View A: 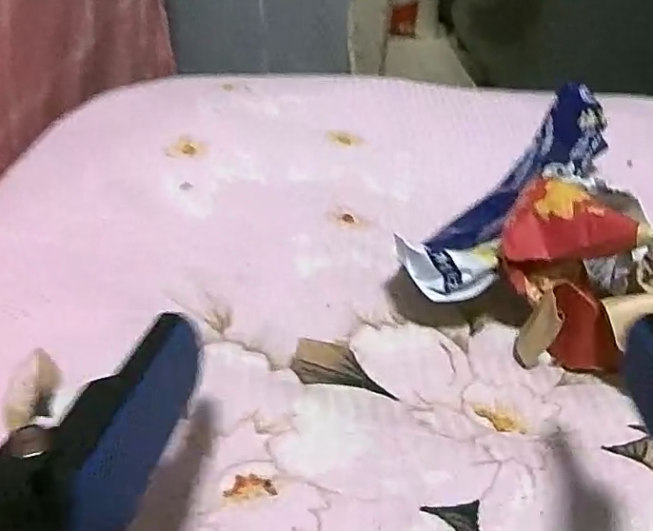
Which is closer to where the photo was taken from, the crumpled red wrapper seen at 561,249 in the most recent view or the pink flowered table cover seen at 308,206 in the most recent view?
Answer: crumpled red wrapper
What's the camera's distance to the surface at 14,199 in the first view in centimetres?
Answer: 21.8
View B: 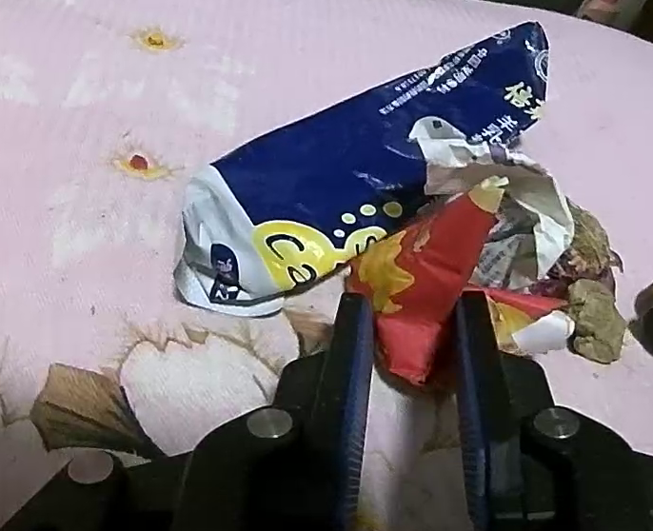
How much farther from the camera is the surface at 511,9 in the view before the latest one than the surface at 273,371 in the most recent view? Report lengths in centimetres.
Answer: 94.9
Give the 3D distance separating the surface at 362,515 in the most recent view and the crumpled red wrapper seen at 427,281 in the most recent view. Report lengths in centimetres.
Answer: 4.9
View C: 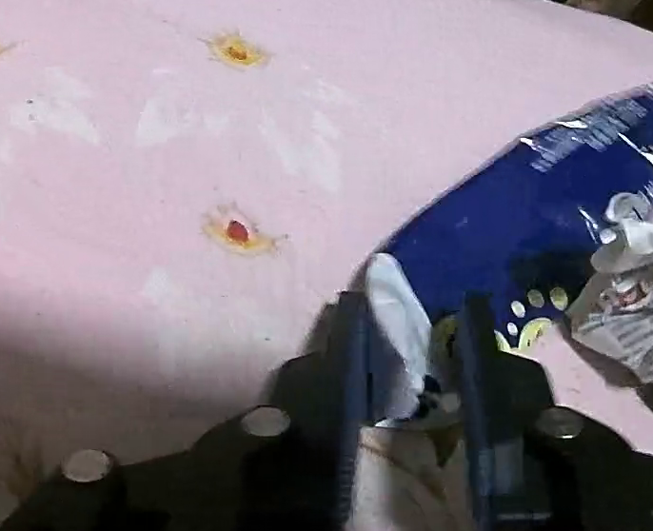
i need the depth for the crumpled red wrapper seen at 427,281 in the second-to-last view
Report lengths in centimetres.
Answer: 11.7
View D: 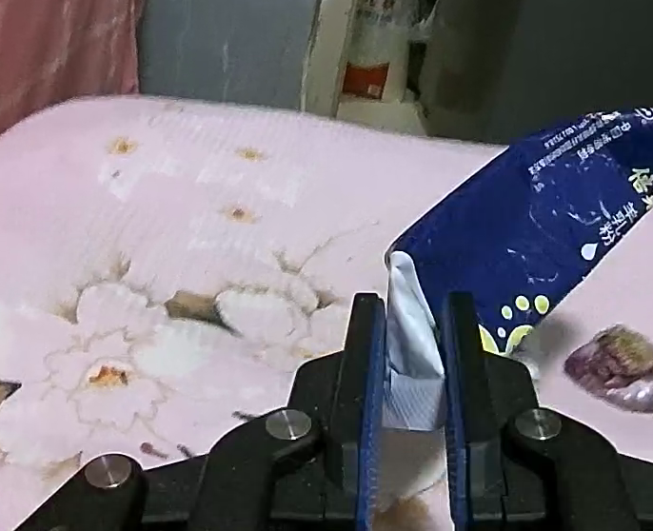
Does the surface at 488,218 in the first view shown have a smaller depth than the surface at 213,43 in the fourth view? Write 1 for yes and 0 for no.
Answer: 1
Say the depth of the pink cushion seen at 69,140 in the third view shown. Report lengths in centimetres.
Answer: 11.2
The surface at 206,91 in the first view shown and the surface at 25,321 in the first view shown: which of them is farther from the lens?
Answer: surface at 206,91 in the first view shown
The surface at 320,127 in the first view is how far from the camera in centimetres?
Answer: 25.7
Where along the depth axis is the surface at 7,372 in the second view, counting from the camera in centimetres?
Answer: 10.6
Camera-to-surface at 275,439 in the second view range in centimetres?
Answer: 8.3
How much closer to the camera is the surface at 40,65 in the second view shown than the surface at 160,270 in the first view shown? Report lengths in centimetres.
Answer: 4.2
